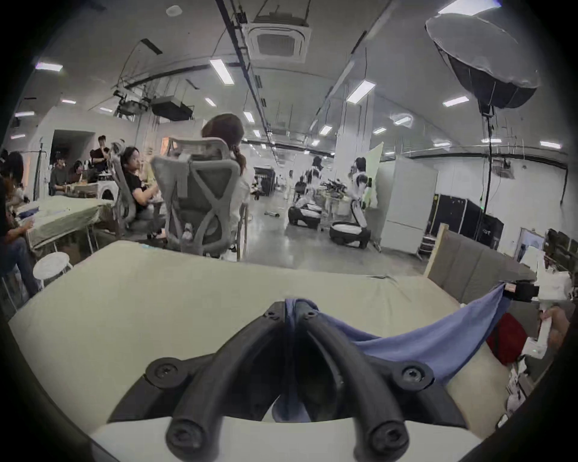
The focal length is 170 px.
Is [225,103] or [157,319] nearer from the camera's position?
[157,319]

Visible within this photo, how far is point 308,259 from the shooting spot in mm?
2227

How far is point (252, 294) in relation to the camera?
0.58 metres

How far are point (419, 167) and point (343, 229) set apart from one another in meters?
1.90

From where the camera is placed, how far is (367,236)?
108.36 inches

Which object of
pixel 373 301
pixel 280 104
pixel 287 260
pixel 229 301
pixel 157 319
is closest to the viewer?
pixel 157 319

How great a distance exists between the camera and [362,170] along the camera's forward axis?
2.67m

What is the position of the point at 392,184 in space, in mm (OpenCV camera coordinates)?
(1852, -853, 2663)

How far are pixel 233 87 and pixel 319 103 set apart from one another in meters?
3.39

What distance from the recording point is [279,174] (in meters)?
7.10

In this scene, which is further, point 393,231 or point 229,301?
point 393,231

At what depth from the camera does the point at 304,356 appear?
0.08 meters

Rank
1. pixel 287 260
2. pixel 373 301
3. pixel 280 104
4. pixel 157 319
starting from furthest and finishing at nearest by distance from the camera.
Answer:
pixel 280 104 → pixel 287 260 → pixel 373 301 → pixel 157 319

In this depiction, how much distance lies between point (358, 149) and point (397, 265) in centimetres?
438.6

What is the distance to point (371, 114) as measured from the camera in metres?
4.73

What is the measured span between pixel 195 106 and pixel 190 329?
7.78 m

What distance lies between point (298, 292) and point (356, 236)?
2356 mm

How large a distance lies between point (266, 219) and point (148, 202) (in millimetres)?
2885

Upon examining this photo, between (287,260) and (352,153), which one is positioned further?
(352,153)

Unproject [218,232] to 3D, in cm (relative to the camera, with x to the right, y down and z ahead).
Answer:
(-44.8, 0.7, 102.3)

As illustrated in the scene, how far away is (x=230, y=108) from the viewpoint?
557.6 cm

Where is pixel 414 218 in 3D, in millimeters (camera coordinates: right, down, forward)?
(2370, -252, 2691)

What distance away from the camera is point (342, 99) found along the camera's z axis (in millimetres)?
4919
